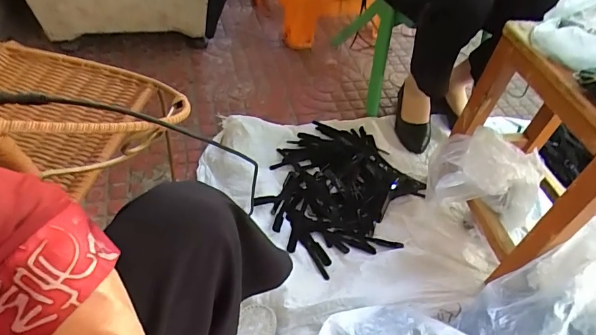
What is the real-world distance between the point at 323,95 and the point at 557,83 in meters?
0.617

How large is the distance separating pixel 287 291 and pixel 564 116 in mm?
505

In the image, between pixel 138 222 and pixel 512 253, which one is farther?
pixel 512 253

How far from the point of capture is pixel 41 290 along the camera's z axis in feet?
0.803

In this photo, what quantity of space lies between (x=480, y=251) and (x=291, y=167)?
42.8 centimetres

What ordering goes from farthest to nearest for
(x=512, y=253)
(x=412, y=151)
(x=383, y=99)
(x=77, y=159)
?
(x=383, y=99) → (x=412, y=151) → (x=512, y=253) → (x=77, y=159)

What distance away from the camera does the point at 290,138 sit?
0.952 m

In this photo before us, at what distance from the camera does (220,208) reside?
33.1 cm

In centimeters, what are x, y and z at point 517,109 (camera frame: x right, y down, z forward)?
(62.9, -16.7, 117.2)

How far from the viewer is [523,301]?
58.8cm

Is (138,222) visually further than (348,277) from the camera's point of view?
No

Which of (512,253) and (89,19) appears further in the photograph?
(89,19)

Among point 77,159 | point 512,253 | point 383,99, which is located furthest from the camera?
point 383,99

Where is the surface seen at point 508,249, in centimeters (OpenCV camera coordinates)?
(36.8, 14.3, 71.4)

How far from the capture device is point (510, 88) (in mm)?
1135

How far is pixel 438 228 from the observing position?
0.838 metres

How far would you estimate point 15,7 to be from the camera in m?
0.998

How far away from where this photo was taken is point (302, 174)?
91.5 cm

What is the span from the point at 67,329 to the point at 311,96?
97.9cm

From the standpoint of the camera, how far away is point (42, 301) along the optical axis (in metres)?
0.243

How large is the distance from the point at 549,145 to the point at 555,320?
593mm

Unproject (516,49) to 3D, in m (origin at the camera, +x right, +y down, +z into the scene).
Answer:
(0.352, -0.190, 0.658)

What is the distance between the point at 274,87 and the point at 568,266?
2.317 feet
